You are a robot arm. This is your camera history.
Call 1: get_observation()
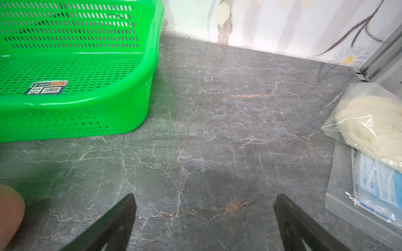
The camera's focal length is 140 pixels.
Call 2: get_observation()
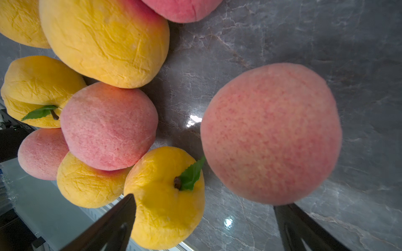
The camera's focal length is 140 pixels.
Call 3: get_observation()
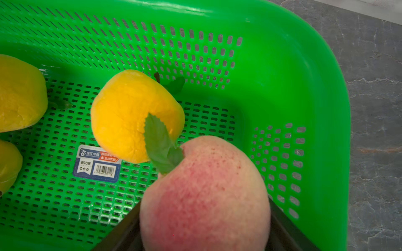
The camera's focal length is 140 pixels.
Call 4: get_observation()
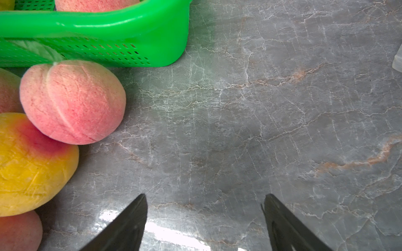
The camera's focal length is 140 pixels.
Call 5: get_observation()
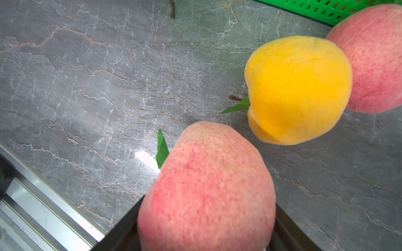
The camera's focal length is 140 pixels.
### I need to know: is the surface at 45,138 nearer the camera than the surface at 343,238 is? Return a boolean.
false

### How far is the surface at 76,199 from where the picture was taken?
About 176 mm.

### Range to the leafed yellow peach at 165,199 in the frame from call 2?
That's 108 mm.

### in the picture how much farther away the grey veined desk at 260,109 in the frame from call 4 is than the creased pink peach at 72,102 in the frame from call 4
by 55 mm

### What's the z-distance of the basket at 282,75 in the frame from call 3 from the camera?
That's 102 mm.

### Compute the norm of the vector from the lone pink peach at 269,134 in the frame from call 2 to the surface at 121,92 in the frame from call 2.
Straight line: 122 mm.

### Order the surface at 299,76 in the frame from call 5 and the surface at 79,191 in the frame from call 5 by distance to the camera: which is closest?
The surface at 299,76 in the frame from call 5 is the nearer one.

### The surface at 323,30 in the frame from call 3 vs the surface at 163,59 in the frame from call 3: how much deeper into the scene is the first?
Looks like 64 mm.

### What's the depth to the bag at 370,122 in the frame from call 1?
Its depth is about 181 mm.

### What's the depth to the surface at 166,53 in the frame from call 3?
I'd estimate 124 mm.

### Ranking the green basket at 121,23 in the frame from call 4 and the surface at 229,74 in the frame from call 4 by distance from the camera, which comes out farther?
The more distant is the surface at 229,74 in the frame from call 4.

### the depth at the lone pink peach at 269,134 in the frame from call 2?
Approximately 62 mm.

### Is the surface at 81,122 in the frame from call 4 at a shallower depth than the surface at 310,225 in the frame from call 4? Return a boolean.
true

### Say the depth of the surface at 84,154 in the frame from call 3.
167 mm, roughly.

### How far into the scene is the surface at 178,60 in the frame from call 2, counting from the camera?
Estimated at 136 mm.

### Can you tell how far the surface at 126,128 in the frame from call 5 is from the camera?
Approximately 177 mm.

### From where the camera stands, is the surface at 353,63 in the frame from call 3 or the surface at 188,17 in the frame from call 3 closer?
The closer one is the surface at 188,17 in the frame from call 3.

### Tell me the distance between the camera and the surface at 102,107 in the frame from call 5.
184 mm or so.

